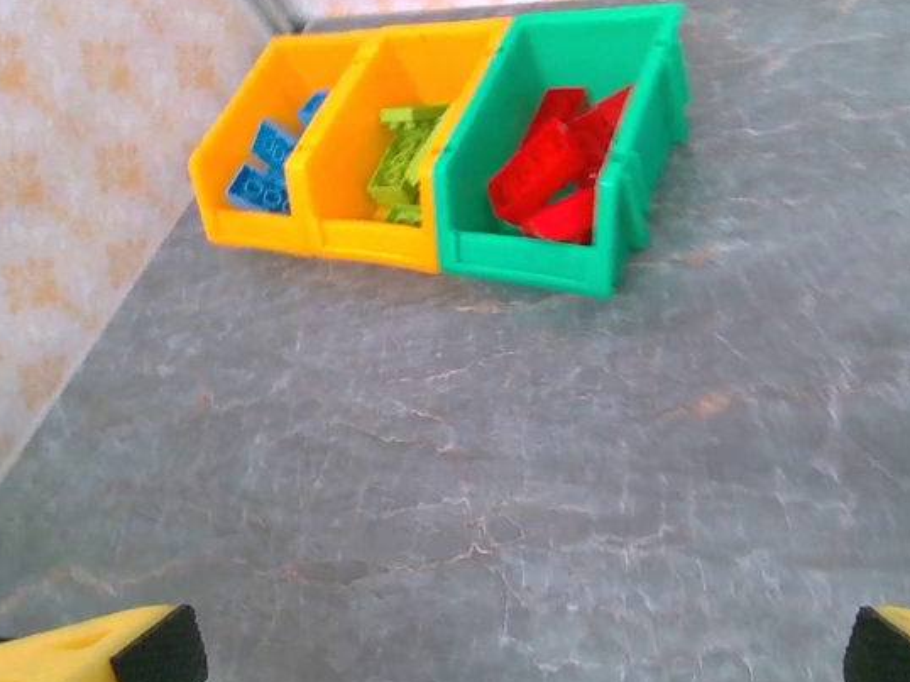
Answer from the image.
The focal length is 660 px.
the green container near 603,51 horizontal offset from tool tip	Right by 5 cm.
up-down alignment to the green container near 603,51, tool frame	Up by 8 cm.
depth at the green container near 603,51	44 cm.
